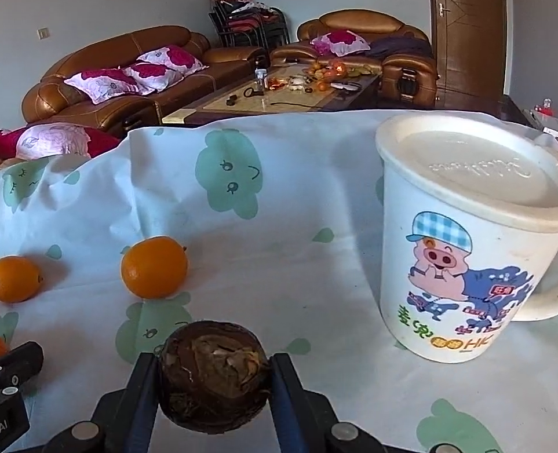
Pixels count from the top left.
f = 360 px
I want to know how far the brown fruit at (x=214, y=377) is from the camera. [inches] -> I'd say 3.8 inches.
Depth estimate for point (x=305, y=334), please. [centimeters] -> Close to 17.6 centimeters.
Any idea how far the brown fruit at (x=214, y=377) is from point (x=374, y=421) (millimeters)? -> Close to 83 millimeters.
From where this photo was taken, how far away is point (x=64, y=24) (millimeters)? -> About 2163 millimeters.
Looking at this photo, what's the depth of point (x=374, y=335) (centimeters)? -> Roughly 17.6 centimeters.
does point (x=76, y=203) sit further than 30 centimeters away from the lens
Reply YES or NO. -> NO
